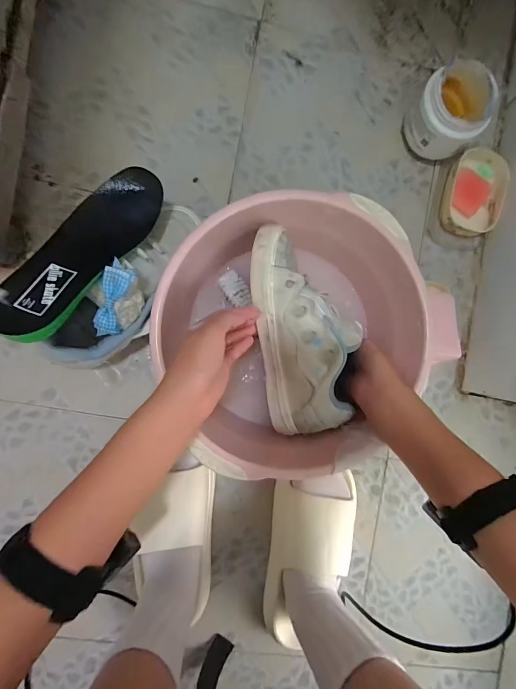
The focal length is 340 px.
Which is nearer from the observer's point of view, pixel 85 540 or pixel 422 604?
pixel 85 540

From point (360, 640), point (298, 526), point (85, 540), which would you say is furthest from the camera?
point (298, 526)

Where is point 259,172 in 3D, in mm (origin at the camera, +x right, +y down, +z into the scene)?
(2, -254, 495)

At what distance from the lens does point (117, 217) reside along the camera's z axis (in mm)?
380

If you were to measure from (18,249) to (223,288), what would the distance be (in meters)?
0.28

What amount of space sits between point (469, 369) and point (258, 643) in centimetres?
51.2

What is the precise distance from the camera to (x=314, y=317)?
356 mm

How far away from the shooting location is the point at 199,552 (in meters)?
0.42

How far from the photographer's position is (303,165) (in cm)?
49.7

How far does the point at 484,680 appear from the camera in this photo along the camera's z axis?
1.741 ft

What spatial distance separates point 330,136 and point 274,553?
0.60 metres

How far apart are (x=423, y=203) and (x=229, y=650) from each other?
2.349 feet

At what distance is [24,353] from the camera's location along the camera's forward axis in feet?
1.49

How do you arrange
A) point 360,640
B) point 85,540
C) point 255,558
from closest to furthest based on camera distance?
point 85,540 < point 360,640 < point 255,558

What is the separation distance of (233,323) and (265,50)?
0.45 m

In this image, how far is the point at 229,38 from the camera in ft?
1.63

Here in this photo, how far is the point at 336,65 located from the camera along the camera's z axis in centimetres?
50.6

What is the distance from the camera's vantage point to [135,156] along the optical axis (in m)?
0.47

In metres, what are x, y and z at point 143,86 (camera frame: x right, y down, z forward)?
(-0.162, -0.365, 0.474)

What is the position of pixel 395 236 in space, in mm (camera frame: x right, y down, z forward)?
(151, -119, 370)

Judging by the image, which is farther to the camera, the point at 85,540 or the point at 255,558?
the point at 255,558

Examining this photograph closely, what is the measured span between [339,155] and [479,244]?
0.838 feet

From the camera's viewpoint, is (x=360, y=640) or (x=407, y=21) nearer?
(x=360, y=640)
